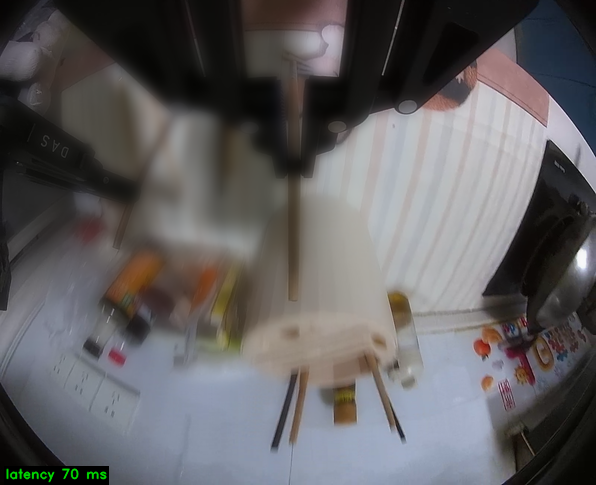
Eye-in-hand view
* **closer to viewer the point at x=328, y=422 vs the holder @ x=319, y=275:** The holder @ x=319, y=275
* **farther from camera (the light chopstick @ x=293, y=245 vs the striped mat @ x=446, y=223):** The striped mat
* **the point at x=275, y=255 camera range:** 0.231 m
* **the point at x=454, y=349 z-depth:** 0.361 m
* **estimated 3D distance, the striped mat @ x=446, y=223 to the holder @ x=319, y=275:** 0.271 m
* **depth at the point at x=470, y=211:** 0.299 m
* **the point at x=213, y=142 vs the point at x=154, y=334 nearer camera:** The point at x=213, y=142
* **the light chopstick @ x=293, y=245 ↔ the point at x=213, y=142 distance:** 0.226 m
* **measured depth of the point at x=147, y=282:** 0.319 m
